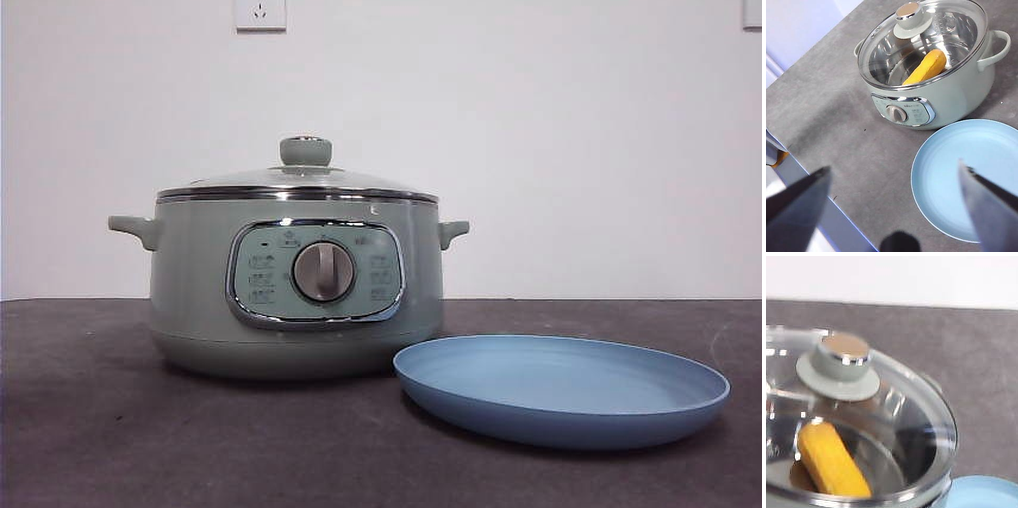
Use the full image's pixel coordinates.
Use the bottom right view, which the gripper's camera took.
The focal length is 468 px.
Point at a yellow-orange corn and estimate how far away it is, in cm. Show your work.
Pixel: (835, 458)
Edge pixels: (809, 476), (849, 453)
Span in the image = √((849 − 809)² + (476 − 453)²) = 46 px
Real span ≈ 4.4 cm
Distance from the camera = focal length × real span / span in the image = 468 × 4.4 / 46 = 44.8 cm
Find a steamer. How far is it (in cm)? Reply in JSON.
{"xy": [800, 472], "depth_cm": 48.1}
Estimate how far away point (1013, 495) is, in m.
0.60
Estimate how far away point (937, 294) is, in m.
1.06
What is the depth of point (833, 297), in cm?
91.8
